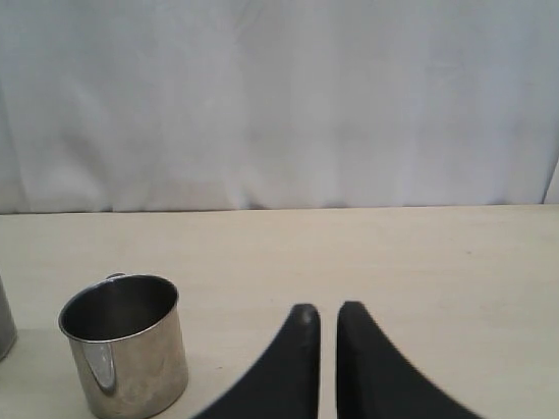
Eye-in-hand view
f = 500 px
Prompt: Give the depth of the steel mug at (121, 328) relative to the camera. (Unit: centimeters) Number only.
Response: 42.3

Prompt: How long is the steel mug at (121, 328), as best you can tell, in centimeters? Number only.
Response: 11.3

